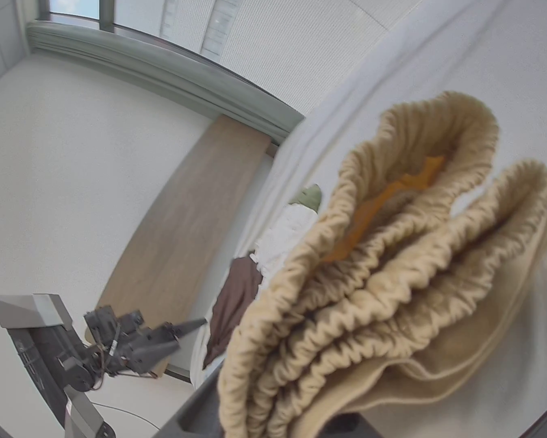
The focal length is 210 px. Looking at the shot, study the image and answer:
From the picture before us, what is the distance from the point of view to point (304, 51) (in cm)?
96.7

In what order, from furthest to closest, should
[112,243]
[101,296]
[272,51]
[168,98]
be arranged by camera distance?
[168,98]
[272,51]
[112,243]
[101,296]

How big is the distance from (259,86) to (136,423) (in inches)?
76.29

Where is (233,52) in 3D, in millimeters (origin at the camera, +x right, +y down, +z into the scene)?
(-220, -985, 1074)

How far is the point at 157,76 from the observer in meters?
1.14

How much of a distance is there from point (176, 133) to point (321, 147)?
3.326 ft

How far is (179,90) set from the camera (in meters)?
1.22

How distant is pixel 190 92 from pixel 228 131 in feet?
1.18

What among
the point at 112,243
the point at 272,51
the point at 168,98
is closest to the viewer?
the point at 112,243

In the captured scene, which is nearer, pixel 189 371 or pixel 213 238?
pixel 189 371

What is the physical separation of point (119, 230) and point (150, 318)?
1.483 feet

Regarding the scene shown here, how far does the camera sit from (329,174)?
504 mm

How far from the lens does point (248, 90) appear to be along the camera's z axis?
1163 millimetres

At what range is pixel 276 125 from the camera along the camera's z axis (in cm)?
131.1

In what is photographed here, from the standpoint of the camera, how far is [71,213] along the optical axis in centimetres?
79.4

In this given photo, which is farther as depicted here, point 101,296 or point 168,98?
point 168,98

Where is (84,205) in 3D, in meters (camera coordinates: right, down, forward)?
(-0.946, -0.097, 0.840)

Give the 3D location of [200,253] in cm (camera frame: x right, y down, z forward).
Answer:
(-34.5, 15.8, 96.2)

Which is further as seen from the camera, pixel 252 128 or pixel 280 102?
pixel 252 128

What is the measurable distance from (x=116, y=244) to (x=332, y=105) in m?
1.14

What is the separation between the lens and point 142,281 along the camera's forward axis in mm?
814

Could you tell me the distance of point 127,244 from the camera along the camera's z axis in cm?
88.0

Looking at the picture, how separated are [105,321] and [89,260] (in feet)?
2.39
